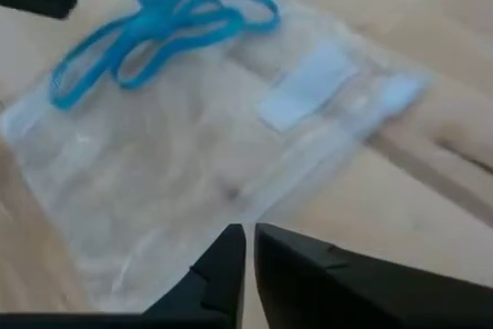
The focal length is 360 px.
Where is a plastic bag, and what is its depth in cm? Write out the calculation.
Position in the image: (172, 157)
Endpoints: (54, 223), (328, 17)
Size in the image = sqrt((328 - 54)^2 + (223 - 17)^2) = 343 px
True size: about 16.6 cm
Depth = focal length * true size / size in the image = 360 * 16.6 / 343 = 17.4 cm
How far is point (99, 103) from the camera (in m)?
0.19
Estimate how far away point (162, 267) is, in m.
0.15
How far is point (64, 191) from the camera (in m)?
0.18
